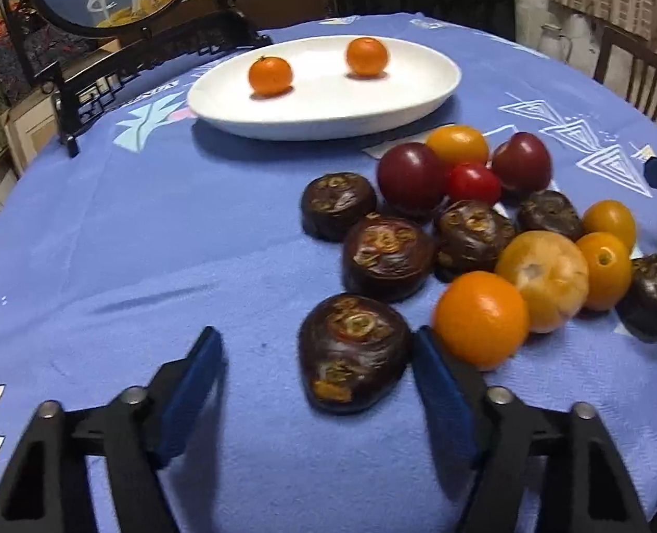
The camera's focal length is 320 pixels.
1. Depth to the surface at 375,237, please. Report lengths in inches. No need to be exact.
5 in
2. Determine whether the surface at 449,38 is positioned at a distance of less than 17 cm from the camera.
no
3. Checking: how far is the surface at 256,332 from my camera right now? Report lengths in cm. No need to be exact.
13 cm
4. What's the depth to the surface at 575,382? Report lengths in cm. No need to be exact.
10 cm
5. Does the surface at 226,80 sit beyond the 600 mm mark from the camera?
no
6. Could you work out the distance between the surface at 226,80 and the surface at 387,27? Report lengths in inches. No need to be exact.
16 in
